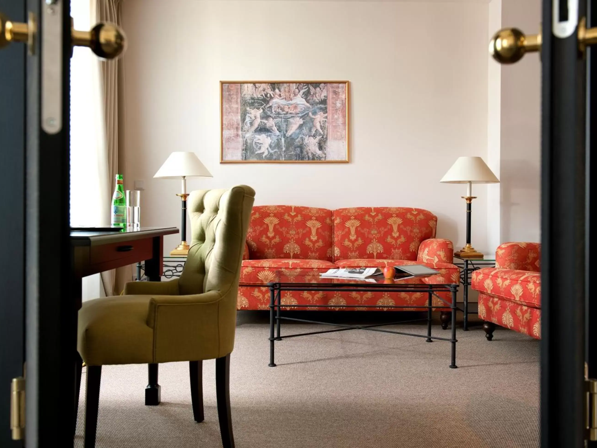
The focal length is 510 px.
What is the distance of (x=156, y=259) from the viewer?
2.24m

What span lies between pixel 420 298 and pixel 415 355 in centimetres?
83

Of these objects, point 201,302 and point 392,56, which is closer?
point 201,302

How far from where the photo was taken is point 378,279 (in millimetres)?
2866

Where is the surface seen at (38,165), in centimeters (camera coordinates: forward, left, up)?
(64, 33, 7)

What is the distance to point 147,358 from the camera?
156cm

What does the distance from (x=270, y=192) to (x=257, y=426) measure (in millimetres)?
2948

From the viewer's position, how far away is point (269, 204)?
470 centimetres

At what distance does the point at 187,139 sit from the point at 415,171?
214 centimetres

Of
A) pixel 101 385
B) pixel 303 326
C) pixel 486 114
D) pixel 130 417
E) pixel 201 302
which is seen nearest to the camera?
pixel 201 302

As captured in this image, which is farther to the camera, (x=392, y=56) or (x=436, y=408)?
(x=392, y=56)

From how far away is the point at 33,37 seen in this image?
2.12 feet

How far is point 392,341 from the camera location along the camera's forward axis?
3315mm

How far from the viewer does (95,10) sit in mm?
3919

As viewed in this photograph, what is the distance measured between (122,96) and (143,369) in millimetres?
2733

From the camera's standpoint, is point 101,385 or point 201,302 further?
point 101,385

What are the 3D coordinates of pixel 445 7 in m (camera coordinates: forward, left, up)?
(4.64, -1.36, 2.00)

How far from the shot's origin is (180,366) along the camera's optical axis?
276 centimetres

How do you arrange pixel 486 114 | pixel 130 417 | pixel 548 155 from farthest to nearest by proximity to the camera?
1. pixel 486 114
2. pixel 130 417
3. pixel 548 155

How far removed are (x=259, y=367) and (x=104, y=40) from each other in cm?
232

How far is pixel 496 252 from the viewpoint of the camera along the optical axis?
3.65 meters

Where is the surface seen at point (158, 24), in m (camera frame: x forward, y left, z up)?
(4.68, 1.29, 1.84)

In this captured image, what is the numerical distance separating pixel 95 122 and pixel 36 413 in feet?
12.3
